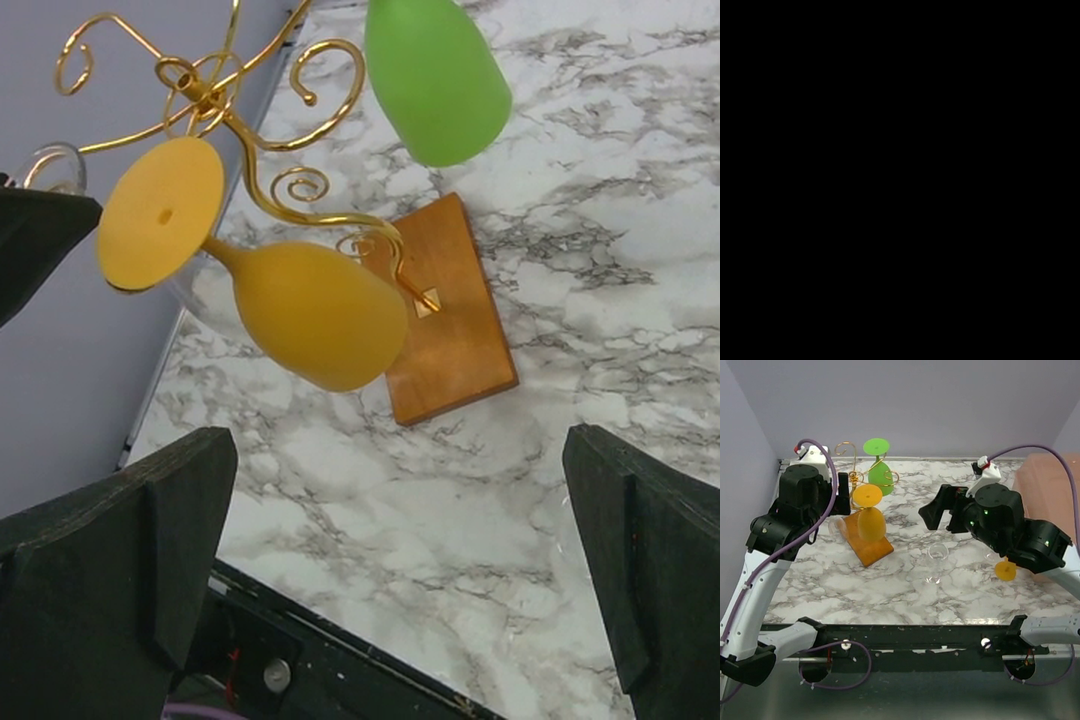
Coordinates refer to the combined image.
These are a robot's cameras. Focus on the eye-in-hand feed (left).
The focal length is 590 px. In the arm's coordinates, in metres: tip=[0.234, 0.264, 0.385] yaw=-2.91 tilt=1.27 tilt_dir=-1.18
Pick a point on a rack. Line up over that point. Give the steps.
Rack: at (225, 105)
Where the gripper would land: (623, 535)
Gap right in the picture ≈ -0.134 m
Gap up in the picture ≈ 0.208 m
Picture right, in the arm's axes = (cos(yaw), sin(yaw)) = (cos(-2.91), sin(-2.91)) = (-0.973, -0.230)
Picture up, in the arm's axes = (-sin(yaw), cos(yaw)) = (0.230, -0.973)
Move = gap right × picture right + gap up × picture up = -0.134 × (-0.973, -0.230) + 0.208 × (0.230, -0.973) = (0.178, -0.172) m
Goal = tip + move = (0.234, 0.264) + (0.178, -0.172) = (0.412, 0.092) m
Length of the move = √(0.178² + (-0.172)²) = 0.248 m
Lined up before moving (within 0.02 m)? 0.248 ≥ 0.02, so no
